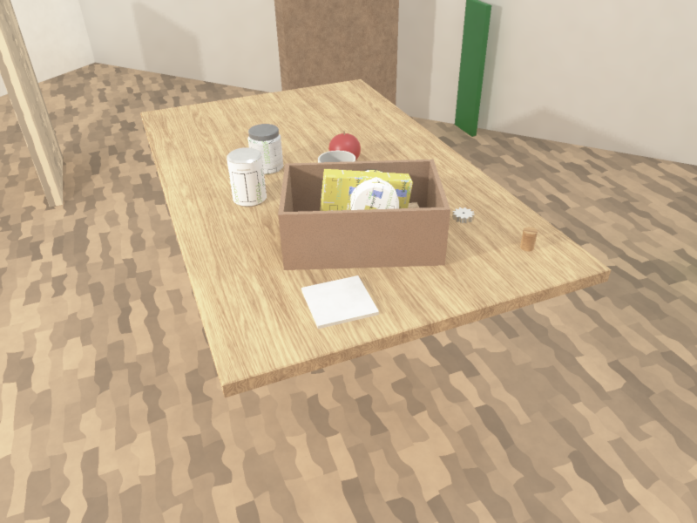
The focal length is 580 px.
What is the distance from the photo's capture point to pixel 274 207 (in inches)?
49.59

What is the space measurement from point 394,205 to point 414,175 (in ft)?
0.515

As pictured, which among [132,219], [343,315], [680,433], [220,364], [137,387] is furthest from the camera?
[132,219]

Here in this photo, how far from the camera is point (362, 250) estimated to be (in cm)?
105.2

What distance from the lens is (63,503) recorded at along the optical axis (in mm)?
1471

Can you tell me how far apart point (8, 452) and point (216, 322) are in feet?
3.465

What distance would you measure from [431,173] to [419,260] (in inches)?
7.46

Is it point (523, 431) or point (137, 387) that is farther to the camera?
point (137, 387)

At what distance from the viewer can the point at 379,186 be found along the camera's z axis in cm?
103.5

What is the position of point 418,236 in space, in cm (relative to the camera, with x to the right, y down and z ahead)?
(12.6, -4.5, 103.7)

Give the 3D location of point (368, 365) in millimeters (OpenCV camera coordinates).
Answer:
(62, 332, 1842)

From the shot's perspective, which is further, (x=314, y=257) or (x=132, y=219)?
(x=132, y=219)

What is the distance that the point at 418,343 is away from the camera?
1918mm

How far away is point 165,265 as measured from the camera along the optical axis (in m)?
2.306

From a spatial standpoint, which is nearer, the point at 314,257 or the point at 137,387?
the point at 314,257

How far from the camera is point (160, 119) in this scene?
66.23 inches

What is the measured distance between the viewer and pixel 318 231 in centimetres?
102.5

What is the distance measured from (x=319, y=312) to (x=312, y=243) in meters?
0.141

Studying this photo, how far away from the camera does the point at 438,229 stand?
3.379 feet

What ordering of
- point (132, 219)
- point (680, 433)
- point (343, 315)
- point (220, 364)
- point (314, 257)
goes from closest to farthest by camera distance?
point (220, 364)
point (343, 315)
point (314, 257)
point (680, 433)
point (132, 219)

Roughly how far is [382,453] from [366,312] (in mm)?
756

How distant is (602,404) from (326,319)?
3.715 feet

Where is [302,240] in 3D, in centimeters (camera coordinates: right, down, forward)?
(-8.2, -3.8, 103.5)
